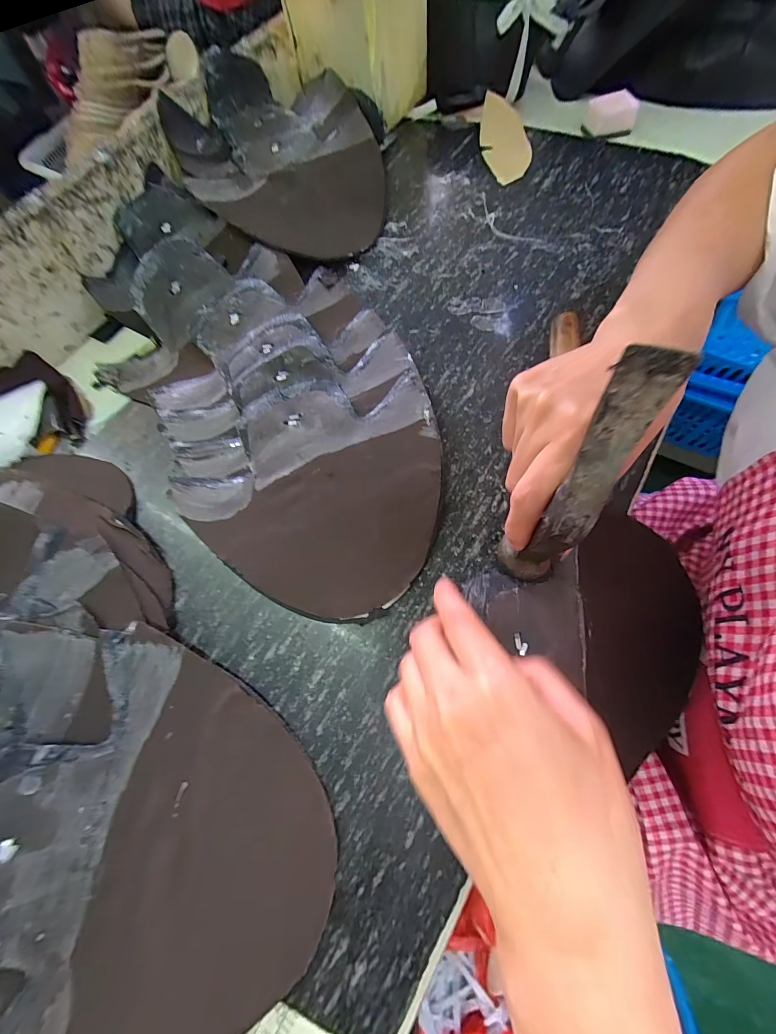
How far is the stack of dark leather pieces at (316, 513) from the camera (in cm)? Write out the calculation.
Edge pixels: (408, 353), (264, 597)
True size ≈ 22.0 cm
Apparent size = √((408 − 264)² + (597 − 353)²) = 283 px
Focal length ≈ 380 px
Distance from the camera = focal length × true size ÷ apparent size = 380 × 22.0 ÷ 283 = 29.5 cm
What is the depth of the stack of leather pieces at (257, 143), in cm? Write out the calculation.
Edge pixels: (171, 150), (381, 150)
True size ≈ 21.7 cm
Apparent size = 381 − 171 = 210 px
Distance from the camera = focal length × true size ÷ apparent size = 380 × 21.7 ÷ 210 = 39.3 cm
